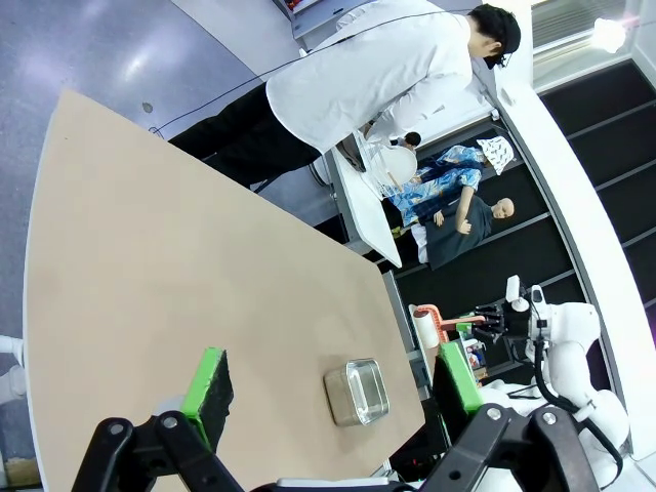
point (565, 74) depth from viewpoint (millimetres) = 2785
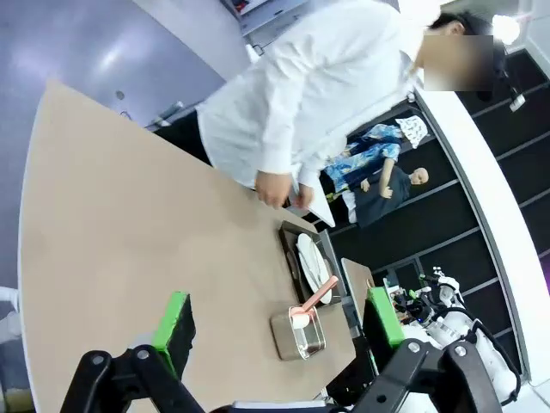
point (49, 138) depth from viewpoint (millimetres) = 333
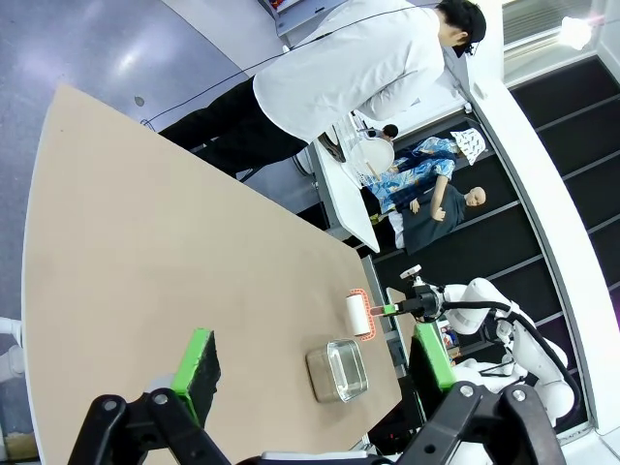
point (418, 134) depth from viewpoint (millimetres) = 3464
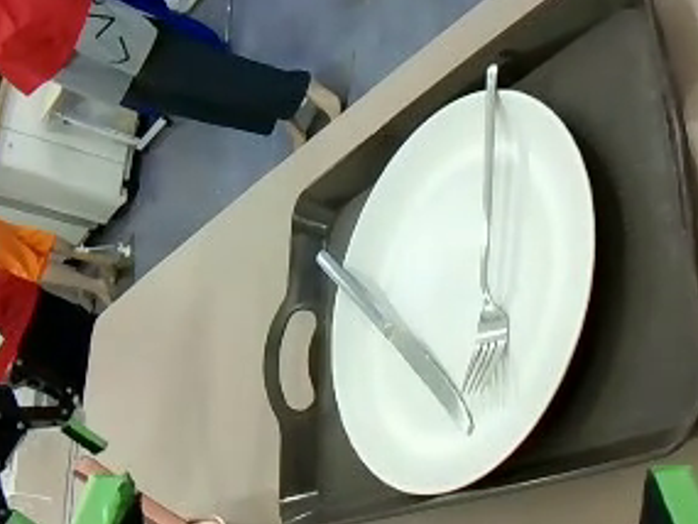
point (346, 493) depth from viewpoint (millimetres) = 626
